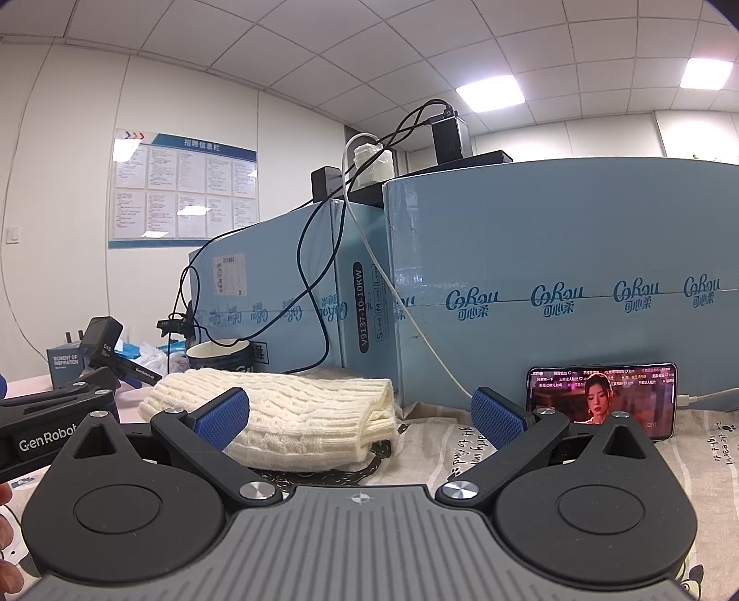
- Depth-wise, point (x=583, y=105) or the printed grey cloth at (x=443, y=444): which comes first? Reply in plain English.
- The printed grey cloth at (x=443, y=444) is closer to the camera.
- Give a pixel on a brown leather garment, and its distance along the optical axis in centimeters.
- No brown leather garment in view, so I can't say.
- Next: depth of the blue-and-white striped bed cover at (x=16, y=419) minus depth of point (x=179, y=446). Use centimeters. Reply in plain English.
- I don't see a blue-and-white striped bed cover.
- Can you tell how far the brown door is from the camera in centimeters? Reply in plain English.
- I'd need a view that shows the brown door, and this one doesn't.
